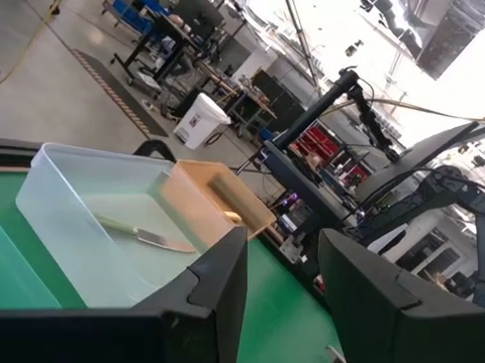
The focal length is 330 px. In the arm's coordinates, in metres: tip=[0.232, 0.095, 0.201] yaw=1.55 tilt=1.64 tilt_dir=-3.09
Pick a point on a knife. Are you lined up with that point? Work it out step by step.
Knife: pixel (142, 234)
Spot straight below the gripper: below the picture
Offset right in the picture ≈ -0.034 m
Offset up in the picture ≈ 0.311 m
Picture right, in the arm's axes = (cos(yaw), sin(yaw)) = (cos(1.55), sin(1.55)) = (0.021, 1.000)
Picture up, in the arm's axes = (-sin(yaw), cos(yaw)) = (-1.000, 0.021)
Move = offset right × picture right + offset up × picture up = -0.034 × (0.021, 1.000) + 0.311 × (-1.000, 0.021) = (-0.312, -0.027) m
Target = tip + move = (0.232, 0.095) + (-0.312, -0.027) = (-0.080, 0.068) m
Distance to move = √((-0.312)² + (-0.027)²) = 0.313 m
Lined up (within 0.02 m)? 0.313 ≥ 0.02, so no
